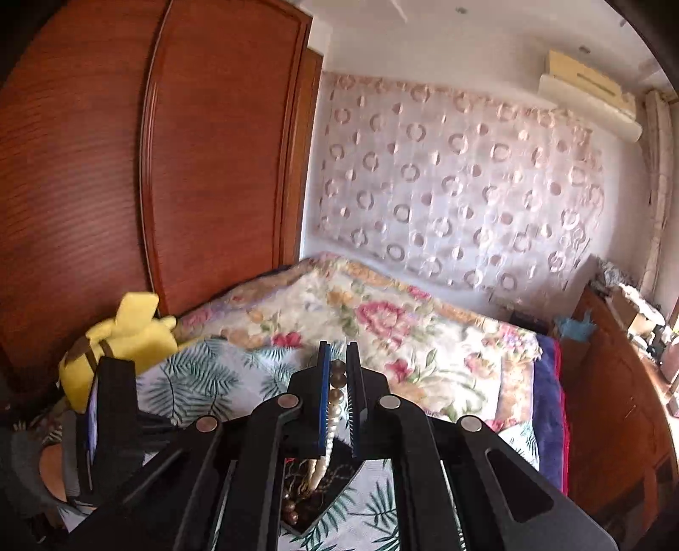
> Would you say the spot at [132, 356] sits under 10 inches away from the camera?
No.
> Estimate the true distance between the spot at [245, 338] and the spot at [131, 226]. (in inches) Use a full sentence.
The 3D distance between the spot at [245, 338] and the spot at [131, 226] comes to 22.3 inches.
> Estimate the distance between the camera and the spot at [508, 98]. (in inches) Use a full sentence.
The range from the camera to the spot at [508, 98] is 46.3 inches.
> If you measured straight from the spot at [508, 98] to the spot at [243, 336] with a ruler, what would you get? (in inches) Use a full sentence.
Measured point to point, the spot at [508, 98] and the spot at [243, 336] are 84.8 inches apart.
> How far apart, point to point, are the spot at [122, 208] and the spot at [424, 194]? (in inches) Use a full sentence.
Measured point to point, the spot at [122, 208] and the spot at [424, 194] are 72.7 inches apart.
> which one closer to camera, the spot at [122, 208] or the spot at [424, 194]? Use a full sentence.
The nearer to the camera, of the spot at [122, 208] and the spot at [424, 194], is the spot at [122, 208].
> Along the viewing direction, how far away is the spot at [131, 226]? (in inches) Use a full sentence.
As far as I can tell, the spot at [131, 226] is 26.2 inches from the camera.
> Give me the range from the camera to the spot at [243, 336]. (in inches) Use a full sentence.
In this image, the depth of the spot at [243, 336] is roughly 32.8 inches.
